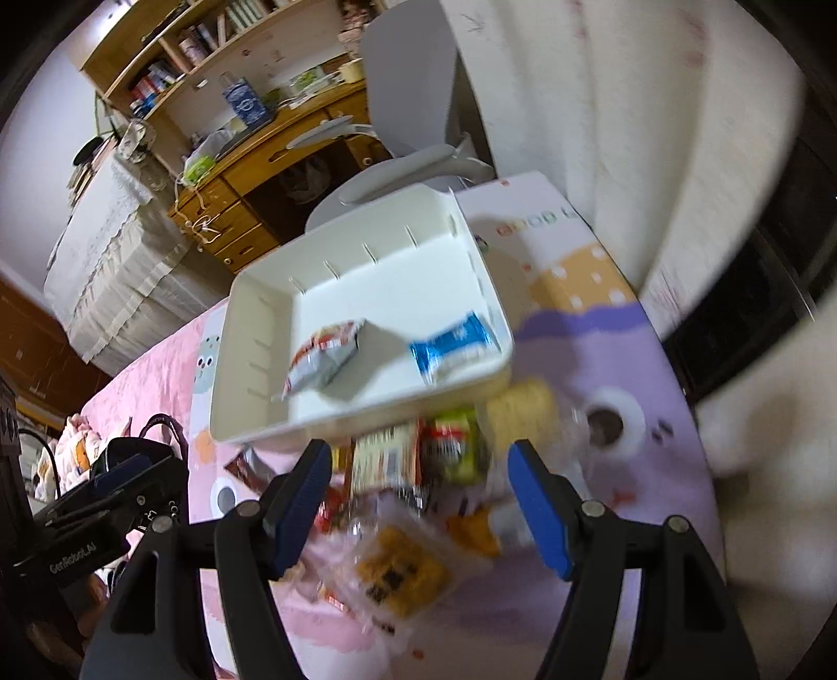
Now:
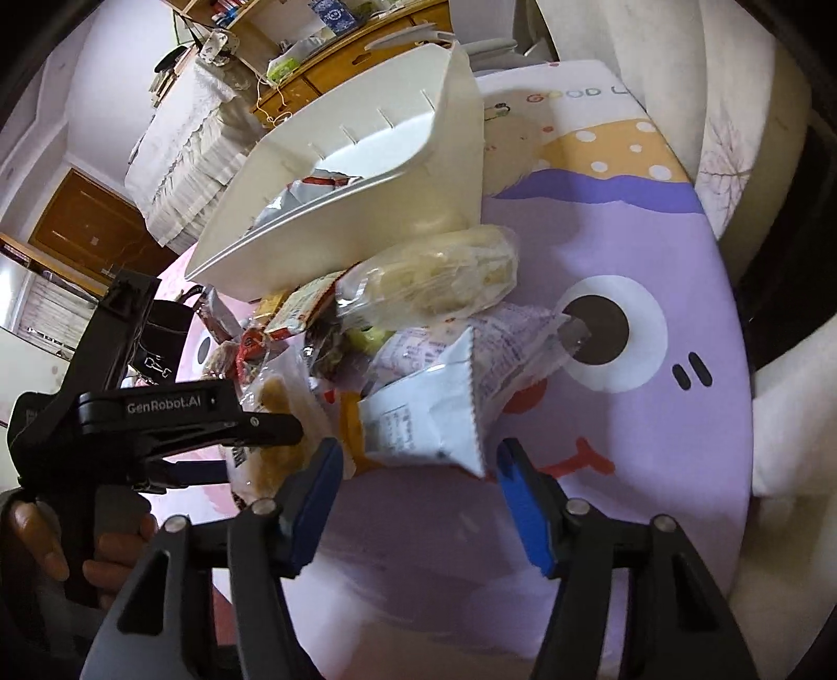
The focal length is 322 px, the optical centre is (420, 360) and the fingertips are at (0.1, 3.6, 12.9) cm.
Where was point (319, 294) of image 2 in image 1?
[409, 453]
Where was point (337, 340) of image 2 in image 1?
[435, 482]
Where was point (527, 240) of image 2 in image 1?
[548, 376]
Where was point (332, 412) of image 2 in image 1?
[452, 535]
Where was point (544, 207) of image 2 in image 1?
[549, 346]
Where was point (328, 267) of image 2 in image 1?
[390, 424]
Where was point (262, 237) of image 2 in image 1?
[341, 417]
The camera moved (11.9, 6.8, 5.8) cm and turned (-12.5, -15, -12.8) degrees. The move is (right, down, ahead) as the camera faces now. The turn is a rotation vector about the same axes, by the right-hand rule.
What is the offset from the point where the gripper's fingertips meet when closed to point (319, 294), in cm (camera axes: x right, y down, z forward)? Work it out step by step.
In image 1: (409, 453)
Lens distortion: small
Corrected for the turn = (409, 453) rotated by (12.5, 15, 12.8) degrees = (481, 386)
Parallax in x = 481 - 319 = 162 px
Pixels from centre = 481 - 420 = 61 px
Depth = (focal length * move right - pixels from centre * move ahead) / parallax = (322 * 11.9 - 61 * 5.8) / 162 = (3831.8 - 353.8) / 162 = 3478 / 162 = 21.5 cm
Right of the camera ≈ -7.0 cm
Down from the camera ≈ -4.6 cm
Offset = (right, down, depth) - fingertips = (-7.0, -4.6, 21.5) - (0.1, 3.6, 12.9) = (-7.1, -8.2, 8.6) cm
Would closing now pinch that exact spot? no
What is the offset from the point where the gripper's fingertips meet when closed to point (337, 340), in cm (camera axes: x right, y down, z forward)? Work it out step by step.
In image 1: (435, 482)
Lens distortion: small
Corrected for the turn = (435, 482) rotated by (12.5, 15, 12.8) degrees = (499, 419)
Parallax in x = 499 - 337 = 162 px
Pixels from centre = 499 - 420 = 79 px
Depth = (focal length * move right - pixels from centre * move ahead) / parallax = (322 * 11.9 - 79 * 5.8) / 162 = (3831.8 - 458.2) / 162 = 3373.6 / 162 = 20.8 cm
Right of the camera = (x - centre x) * depth / focal length = (337 - 420) * 20.8 / 322 = -5.4 cm
Down from the camera = (y - centre y) * depth / focal length = (340 - 360) * 20.8 / 322 = -1.3 cm
Offset = (right, down, depth) - fingertips = (-5.4, -1.3, 20.8) - (0.1, 3.6, 12.9) = (-5.5, -4.9, 7.9) cm
Would closing now pinch that exact spot? no
